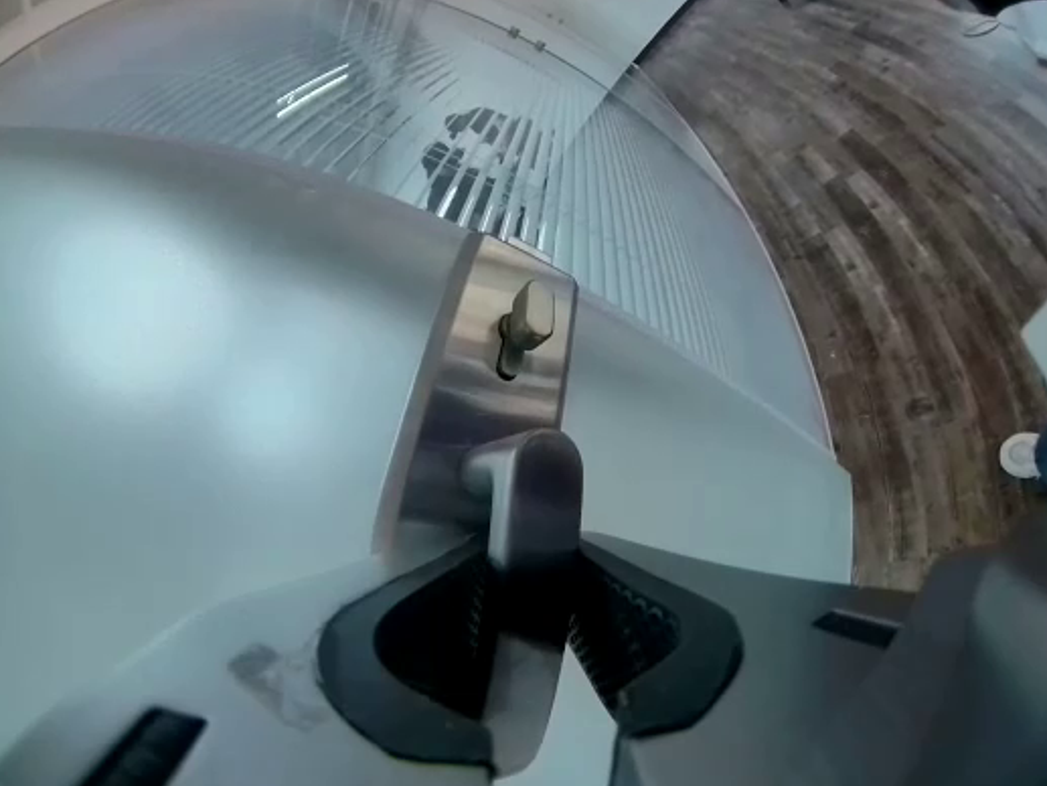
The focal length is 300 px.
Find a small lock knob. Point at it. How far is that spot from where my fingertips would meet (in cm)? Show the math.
Where the fingertips would meet: pixel (534, 528), depth: about 11.0 cm
Small lock knob: pixel (525, 327), depth: about 12.3 cm
Ahead = object depth - fingertip depth = 12.3 - 11.0 = 1.3 cm
Right of the fingertips: about -0.3 cm
Down from the fingertips: about -7.8 cm
Straight-line distance = sqrt(ahead^2 + right^2 + down^2) = sqrt(1.3^2 + (-0.3)^2 + (-7.8)^2) = 7.9 cm
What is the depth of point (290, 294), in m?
0.172
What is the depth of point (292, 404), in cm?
15.5
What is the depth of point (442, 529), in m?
0.112
